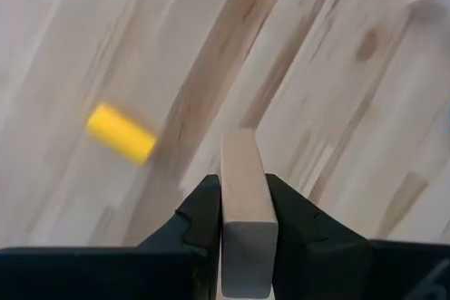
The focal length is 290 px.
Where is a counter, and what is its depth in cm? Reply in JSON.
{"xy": [30, 55], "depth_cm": 27.3}
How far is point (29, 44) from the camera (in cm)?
27.1
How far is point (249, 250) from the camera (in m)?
0.079
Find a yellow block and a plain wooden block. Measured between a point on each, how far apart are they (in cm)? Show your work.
Yellow block: at (121, 132), depth: about 26.7 cm
Plain wooden block: at (245, 204), depth: about 8.3 cm
Offset across the image: about 9.6 cm
Depth offset = 26.7 - 8.3 = 18.4 cm
Total distance = sqrt(offset across the image^2 + depth offset^2) = sqrt(9.6^2 + 18.4^2) = 20.8 cm
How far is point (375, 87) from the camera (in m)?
0.316
